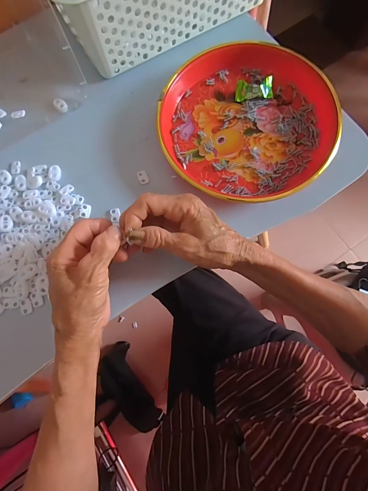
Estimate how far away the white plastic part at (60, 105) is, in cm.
36.6
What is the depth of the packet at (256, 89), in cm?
34.8
